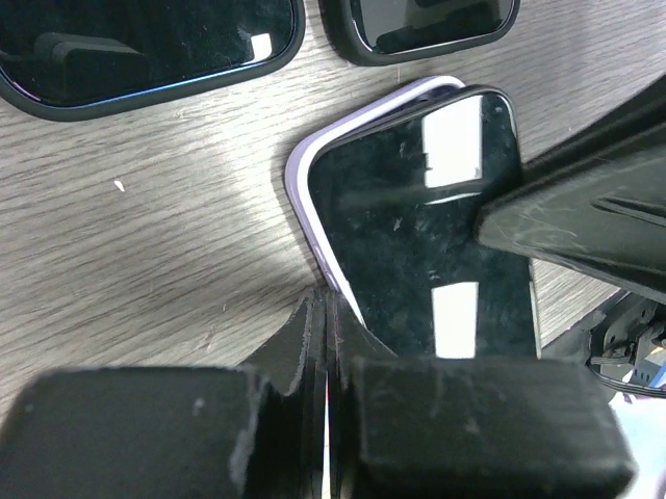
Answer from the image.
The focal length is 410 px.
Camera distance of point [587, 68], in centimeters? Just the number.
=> 19.5
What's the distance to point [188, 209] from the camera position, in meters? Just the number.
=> 0.119
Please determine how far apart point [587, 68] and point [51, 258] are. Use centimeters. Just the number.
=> 23.3
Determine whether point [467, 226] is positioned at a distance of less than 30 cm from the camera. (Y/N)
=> Y.
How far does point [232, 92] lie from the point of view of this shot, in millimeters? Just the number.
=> 116
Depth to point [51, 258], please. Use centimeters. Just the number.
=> 10.5
